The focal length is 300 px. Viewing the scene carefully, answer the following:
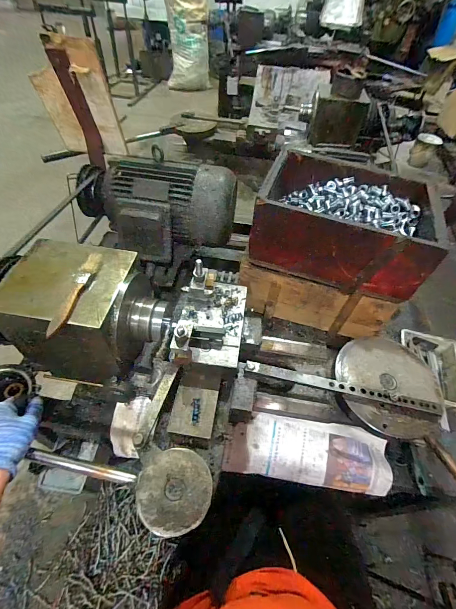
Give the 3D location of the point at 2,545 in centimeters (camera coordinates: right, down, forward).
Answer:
(-76.9, 82.2, 102.5)

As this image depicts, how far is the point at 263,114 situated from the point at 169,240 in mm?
812

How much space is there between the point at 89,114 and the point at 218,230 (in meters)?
0.492

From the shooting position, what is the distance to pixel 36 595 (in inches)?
37.40

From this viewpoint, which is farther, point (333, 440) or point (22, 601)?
point (22, 601)

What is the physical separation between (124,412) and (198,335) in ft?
0.844

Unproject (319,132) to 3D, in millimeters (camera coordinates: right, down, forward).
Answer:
(348, -651, 1135)

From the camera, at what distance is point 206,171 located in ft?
2.284

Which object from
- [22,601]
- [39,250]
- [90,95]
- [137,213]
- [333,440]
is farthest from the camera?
[22,601]

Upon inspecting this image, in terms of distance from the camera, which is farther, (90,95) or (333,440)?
(90,95)

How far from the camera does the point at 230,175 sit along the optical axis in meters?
0.713

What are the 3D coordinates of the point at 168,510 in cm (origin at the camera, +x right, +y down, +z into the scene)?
(-7.7, 26.4, 38.4)

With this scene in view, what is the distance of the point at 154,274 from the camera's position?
0.749 metres

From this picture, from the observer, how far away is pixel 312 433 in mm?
579

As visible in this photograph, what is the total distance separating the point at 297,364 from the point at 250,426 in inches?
6.05

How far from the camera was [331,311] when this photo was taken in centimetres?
70.8

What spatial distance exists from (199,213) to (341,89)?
2.679 ft

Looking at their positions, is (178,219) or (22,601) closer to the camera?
(178,219)

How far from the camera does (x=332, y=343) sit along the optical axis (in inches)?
30.48

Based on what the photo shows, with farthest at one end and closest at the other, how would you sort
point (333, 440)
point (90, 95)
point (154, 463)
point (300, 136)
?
point (300, 136), point (90, 95), point (333, 440), point (154, 463)

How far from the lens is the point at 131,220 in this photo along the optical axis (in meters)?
0.665

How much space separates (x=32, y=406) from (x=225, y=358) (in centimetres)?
31.1

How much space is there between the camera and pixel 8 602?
934 millimetres
